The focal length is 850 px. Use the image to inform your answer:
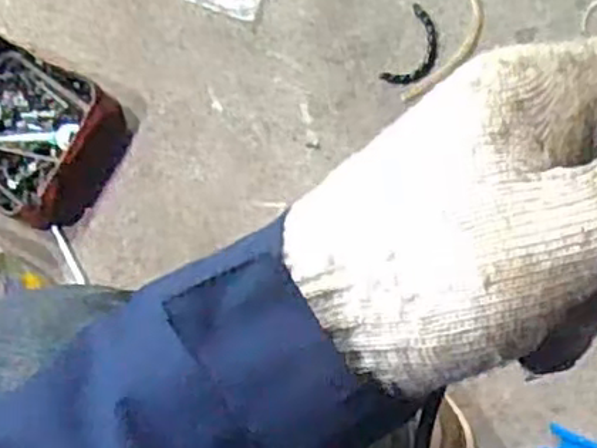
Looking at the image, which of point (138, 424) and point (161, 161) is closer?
point (138, 424)

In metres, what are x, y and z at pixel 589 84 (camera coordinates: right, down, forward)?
(0.074, -0.035, 0.213)

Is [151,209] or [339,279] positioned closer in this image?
[339,279]

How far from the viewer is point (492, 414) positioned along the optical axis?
76.6 cm

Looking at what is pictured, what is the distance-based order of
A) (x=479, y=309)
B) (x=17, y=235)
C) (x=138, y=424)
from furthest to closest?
1. (x=17, y=235)
2. (x=138, y=424)
3. (x=479, y=309)

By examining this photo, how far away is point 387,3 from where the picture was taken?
2.806 feet

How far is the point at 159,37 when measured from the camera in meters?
0.89

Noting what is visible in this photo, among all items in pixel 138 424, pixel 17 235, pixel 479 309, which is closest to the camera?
pixel 479 309

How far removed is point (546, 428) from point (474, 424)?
2.66 inches

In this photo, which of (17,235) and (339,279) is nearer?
(339,279)

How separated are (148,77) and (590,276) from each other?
0.74 m

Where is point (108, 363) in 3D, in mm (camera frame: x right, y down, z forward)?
(-51, 38, 238)

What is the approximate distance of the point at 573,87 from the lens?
8.36 inches

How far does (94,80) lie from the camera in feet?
2.93

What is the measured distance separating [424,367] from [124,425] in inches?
3.22

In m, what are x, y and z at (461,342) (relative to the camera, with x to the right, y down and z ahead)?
(0.039, 0.028, 0.200)

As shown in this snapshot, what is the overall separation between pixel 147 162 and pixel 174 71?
0.10 metres

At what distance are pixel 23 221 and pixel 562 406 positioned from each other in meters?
0.54

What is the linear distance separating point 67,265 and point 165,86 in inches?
7.92

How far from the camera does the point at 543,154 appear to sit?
0.21 metres

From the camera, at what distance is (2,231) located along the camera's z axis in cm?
86.2

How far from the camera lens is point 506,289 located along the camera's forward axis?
0.635ft

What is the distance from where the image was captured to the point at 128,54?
2.940 feet
